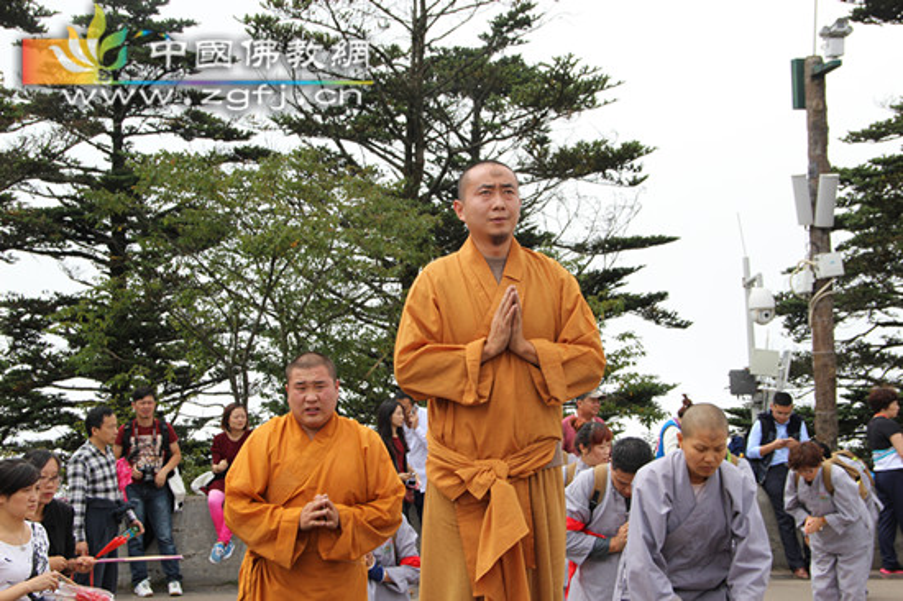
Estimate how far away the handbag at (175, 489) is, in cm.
807.0
